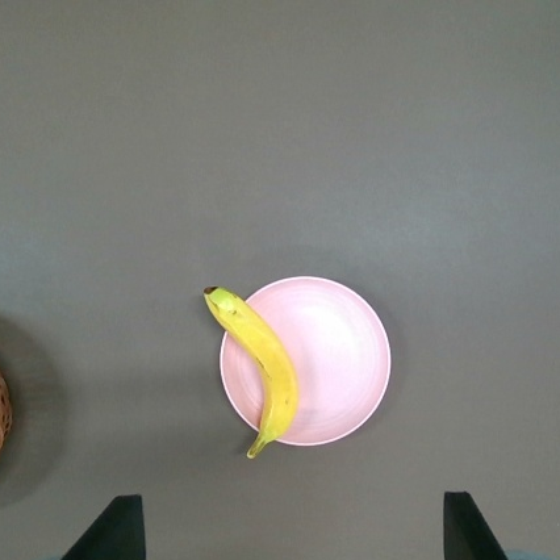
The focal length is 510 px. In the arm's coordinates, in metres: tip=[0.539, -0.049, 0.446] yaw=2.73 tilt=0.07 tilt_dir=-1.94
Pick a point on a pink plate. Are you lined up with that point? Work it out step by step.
Pink plate: at (331, 334)
Where the gripper would land: (316, 350)
Gap right in the picture ≈ 0.019 m
Gap up in the picture ≈ 0.019 m
Picture right, in the arm's axes = (cos(yaw), sin(yaw)) = (cos(2.73), sin(2.73)) = (-0.916, 0.400)
Picture up, in the arm's axes = (-sin(yaw), cos(yaw)) = (-0.400, -0.916)
Move = gap right × picture right + gap up × picture up = 0.019 × (-0.916, 0.400) + 0.019 × (-0.400, -0.916) = (-0.025, -0.010) m
New position = tip + move = (0.539, -0.049) + (-0.025, -0.010) = (0.514, -0.059) m
Distance to move = √((-0.025)² + (-0.010)²) = 0.027 m
Lined up (within 0.02 m)? 0.027 ≥ 0.02, so no
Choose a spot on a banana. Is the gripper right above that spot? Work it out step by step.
Banana: at (235, 316)
Where the gripper would land: (316, 350)
Gap right in the picture ≈ -0.085 m
Gap up in the picture ≈ 0.045 m
Picture right, in the arm's axes = (cos(yaw), sin(yaw)) = (cos(2.73), sin(2.73)) = (-0.916, 0.400)
Picture up, in the arm's axes = (-sin(yaw), cos(yaw)) = (-0.400, -0.916)
Move = gap right × picture right + gap up × picture up = -0.085 × (-0.916, 0.400) + 0.045 × (-0.400, -0.916) = (0.060, -0.075) m
New position = tip + move = (0.539, -0.049) + (0.060, -0.075) = (0.599, -0.124) m
Distance to move = √(0.060² + (-0.075)²) = 0.096 m
Lined up (within 0.02 m)? 0.096 ≥ 0.02, so no
